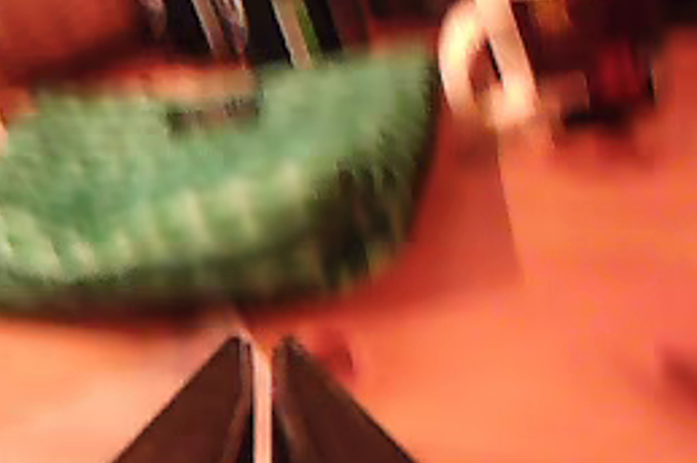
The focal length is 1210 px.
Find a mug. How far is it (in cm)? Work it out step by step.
Position in the image: (590, 57)
Edges: (464, 0), (660, 0)
Size in the image = 660 - 464 = 196 px
Real size ≈ 7.5 cm
Distance = focal length × real size / size in the image = 1210 × 7.5 / 196 = 46.3 cm
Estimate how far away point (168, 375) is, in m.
0.46
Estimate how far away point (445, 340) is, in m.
0.43
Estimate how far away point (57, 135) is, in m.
0.59
